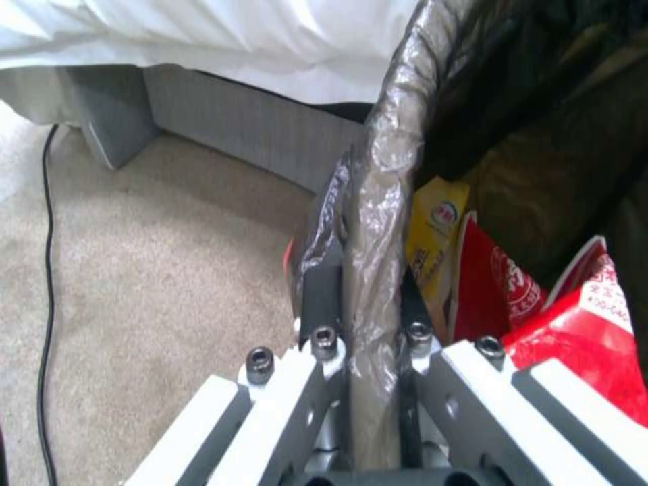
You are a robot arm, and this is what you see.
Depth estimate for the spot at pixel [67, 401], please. Approximately 441 millimetres.
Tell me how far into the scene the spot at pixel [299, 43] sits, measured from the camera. Approximately 374 millimetres.
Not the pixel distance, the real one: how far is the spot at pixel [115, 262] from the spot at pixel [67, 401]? Approximately 188 millimetres.
